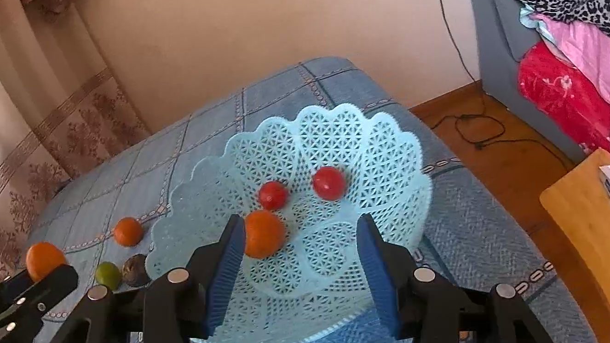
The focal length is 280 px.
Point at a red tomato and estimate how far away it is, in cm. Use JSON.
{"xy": [328, 182], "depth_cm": 22.5}
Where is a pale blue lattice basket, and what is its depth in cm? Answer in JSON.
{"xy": [292, 296], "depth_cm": 18.2}
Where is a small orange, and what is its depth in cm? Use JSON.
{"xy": [264, 228], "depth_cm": 20.3}
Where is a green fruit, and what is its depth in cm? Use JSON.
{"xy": [108, 276], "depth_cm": 24.3}
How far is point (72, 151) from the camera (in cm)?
72.3
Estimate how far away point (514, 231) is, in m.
0.152
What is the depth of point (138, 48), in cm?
101.1
